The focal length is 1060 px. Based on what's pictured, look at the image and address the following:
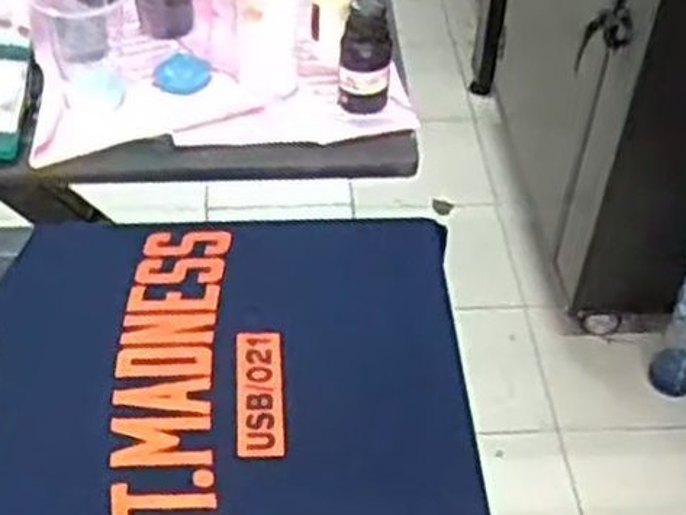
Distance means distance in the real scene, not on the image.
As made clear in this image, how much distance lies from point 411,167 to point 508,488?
3.391 feet

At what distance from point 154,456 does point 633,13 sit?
47.43 inches

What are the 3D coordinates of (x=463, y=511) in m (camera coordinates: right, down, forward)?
(0.082, 0.173, 0.715)

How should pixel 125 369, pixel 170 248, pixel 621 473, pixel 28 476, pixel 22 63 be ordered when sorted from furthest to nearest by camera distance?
pixel 621 473 → pixel 22 63 → pixel 170 248 → pixel 125 369 → pixel 28 476

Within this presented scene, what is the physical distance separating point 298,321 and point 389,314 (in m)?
0.08

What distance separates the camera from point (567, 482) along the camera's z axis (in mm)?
1918

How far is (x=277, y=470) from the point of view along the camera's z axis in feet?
2.44

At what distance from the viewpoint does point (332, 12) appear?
1102 millimetres

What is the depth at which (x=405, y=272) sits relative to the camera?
912mm

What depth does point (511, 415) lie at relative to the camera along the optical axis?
6.358ft

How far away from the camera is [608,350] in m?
2.14

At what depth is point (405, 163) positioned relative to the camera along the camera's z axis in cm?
103.2

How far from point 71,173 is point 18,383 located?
278 millimetres

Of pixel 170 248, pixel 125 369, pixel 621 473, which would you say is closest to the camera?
pixel 125 369

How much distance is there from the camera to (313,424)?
2.562 feet

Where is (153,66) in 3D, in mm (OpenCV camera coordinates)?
(-196, -195, 1106)

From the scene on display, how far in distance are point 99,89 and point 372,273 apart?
14.11 inches

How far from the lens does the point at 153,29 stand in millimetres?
1166

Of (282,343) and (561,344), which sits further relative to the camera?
(561,344)

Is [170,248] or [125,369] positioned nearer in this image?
[125,369]

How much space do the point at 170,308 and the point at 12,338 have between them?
0.13 meters

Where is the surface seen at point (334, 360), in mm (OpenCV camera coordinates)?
(-7, 81, 830)
